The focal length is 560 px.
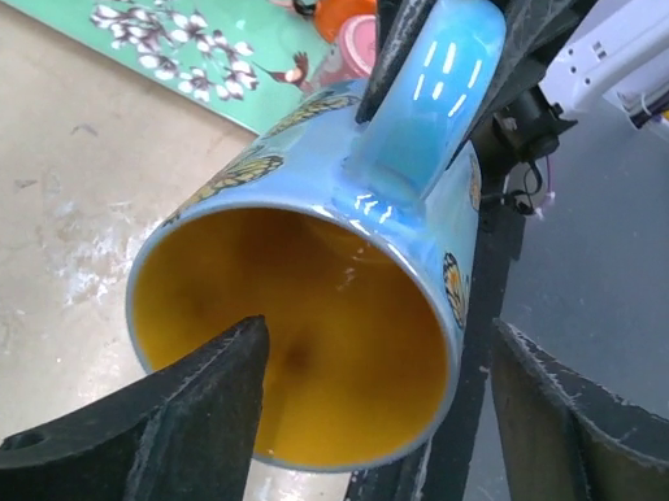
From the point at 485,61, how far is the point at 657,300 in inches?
28.61

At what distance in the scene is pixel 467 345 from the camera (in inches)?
22.65

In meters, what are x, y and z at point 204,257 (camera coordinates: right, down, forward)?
(-0.038, 0.002, 0.172)

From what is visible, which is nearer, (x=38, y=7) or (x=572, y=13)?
(x=572, y=13)

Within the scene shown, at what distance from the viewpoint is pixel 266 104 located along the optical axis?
1.956ft

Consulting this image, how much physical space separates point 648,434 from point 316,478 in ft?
1.464

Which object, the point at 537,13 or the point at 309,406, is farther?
the point at 309,406

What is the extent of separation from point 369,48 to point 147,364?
0.431 m

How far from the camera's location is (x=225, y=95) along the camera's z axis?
0.581m

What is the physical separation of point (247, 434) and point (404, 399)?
4.9 centimetres

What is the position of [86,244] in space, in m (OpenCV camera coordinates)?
(-0.200, -0.005, 0.485)

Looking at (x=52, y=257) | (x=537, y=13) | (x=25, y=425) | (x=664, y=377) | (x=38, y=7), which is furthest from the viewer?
(x=664, y=377)

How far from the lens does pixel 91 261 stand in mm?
482

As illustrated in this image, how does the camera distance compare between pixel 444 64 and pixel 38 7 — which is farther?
pixel 38 7

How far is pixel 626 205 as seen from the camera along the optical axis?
75.9cm

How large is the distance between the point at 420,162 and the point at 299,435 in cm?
9.0

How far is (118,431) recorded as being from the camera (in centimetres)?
8.1

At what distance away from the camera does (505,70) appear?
0.458 feet

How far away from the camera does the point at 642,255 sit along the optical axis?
73.4 cm

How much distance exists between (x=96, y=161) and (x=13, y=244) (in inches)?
3.80

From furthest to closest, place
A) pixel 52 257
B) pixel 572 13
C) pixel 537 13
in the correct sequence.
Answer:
pixel 52 257
pixel 572 13
pixel 537 13

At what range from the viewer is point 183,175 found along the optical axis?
21.14 inches

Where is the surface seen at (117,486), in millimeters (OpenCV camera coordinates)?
(-27, 30, 75)
